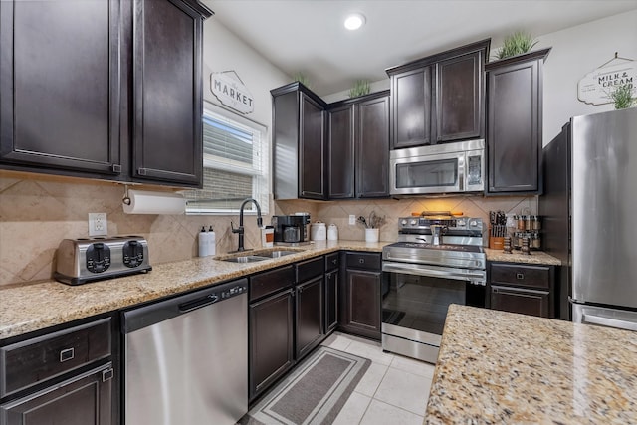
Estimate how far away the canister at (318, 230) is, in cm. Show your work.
Endpoints: (318, 221), (318, 241)
Physical size ≈ 24.2 cm
Size in the image = 241 − 221 = 20 px
Focal length ≈ 270 px
Distance from the camera = focal length × physical size / size in the image = 270 × 24.2 / 20 = 326.7 cm
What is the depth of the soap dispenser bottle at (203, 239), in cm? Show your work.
Endpoints: (202, 225), (202, 257)
Physical size ≈ 24.3 cm
Size in the image = 257 − 225 = 32 px
Distance from the camera = focal length × physical size / size in the image = 270 × 24.3 / 32 = 205.0 cm
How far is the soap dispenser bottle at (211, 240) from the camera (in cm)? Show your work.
Endpoints: (211, 225), (212, 255)
Physical size ≈ 24.0 cm
Size in the image = √((212 − 211)² + (255 − 225)²) = 30 px
Distance from the camera = focal length × physical size / size in the image = 270 × 24.0 / 30 = 216.0 cm
